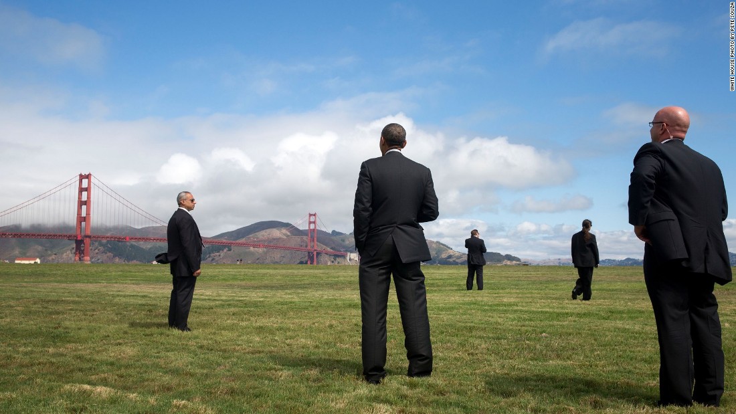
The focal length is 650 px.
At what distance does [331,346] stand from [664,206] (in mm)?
4710

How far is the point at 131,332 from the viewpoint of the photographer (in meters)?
9.66

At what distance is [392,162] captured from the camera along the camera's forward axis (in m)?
6.25

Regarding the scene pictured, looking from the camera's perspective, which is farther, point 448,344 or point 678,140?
point 448,344

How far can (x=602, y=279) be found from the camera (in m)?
28.7

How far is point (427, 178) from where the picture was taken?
250 inches

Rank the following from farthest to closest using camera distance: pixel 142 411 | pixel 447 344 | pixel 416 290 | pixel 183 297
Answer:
1. pixel 183 297
2. pixel 447 344
3. pixel 416 290
4. pixel 142 411

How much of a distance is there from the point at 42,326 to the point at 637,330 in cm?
911

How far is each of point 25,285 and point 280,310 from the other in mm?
14037

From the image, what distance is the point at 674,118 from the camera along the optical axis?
518cm

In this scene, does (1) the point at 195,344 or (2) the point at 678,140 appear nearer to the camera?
(2) the point at 678,140

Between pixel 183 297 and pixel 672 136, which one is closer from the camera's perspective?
pixel 672 136

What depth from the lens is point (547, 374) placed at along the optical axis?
636cm

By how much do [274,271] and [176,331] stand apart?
102 ft

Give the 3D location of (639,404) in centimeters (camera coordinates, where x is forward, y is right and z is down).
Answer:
(502, 209, 151)

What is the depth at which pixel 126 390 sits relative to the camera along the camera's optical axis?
18.4 feet

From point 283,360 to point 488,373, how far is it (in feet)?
7.43

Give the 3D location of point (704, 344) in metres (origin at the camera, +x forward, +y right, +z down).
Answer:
(4.94, 2.54, 1.04)

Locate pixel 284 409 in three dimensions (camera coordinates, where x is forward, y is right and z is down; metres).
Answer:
(4.90, -0.62, 1.52)

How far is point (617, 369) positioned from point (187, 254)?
252 inches

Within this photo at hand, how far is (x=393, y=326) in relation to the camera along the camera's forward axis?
1016 centimetres

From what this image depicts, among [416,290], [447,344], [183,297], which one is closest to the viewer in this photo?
[416,290]

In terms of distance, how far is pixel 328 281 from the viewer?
27984 millimetres
